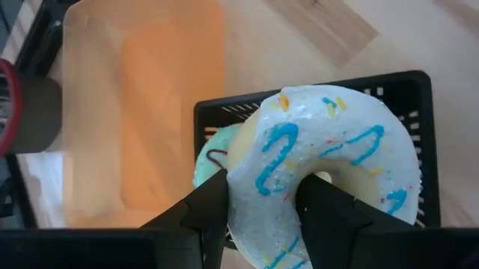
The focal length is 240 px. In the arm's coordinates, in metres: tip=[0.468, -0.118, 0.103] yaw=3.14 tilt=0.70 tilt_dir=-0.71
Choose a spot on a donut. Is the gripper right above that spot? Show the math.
Donut: at (322, 160)
Spot straight below the gripper: (263, 178)
Gap right in the picture ≈ 0.028 m
Gap up in the picture ≈ 0.008 m
Picture right, in the arm's axes = (cos(yaw), sin(yaw)) = (cos(3.14), sin(3.14)) = (-1.000, 0.002)
Picture up, in the arm's axes = (-sin(yaw), cos(yaw)) = (-0.002, -1.000)
Move = gap right × picture right + gap up × picture up = 0.028 × (-1.000, 0.002) + 0.008 × (-0.002, -1.000) = (-0.028, -0.008) m
Goal = tip + move = (0.468, -0.118) + (-0.028, -0.008) = (0.440, -0.126) m
Length of the move = √((-0.028)² + (-0.008)²) = 0.029 m
Lined up (within 0.02 m)? 0.029 ≥ 0.02, so no
